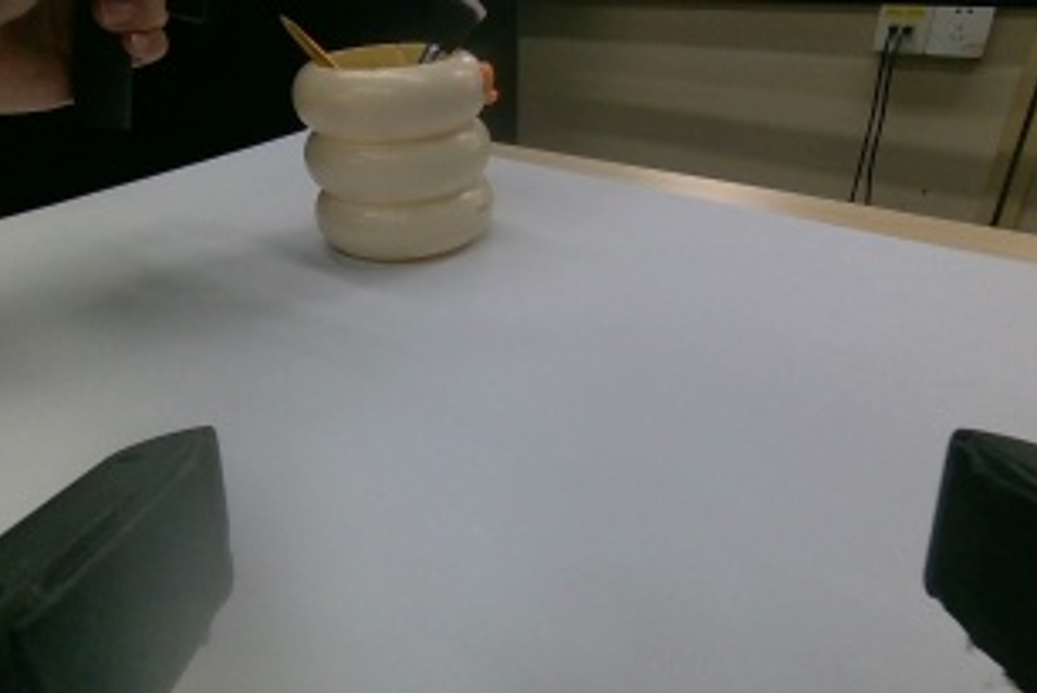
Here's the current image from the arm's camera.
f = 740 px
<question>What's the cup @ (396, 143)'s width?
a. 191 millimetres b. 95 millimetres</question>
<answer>b.</answer>
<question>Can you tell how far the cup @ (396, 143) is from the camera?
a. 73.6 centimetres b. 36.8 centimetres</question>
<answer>b.</answer>
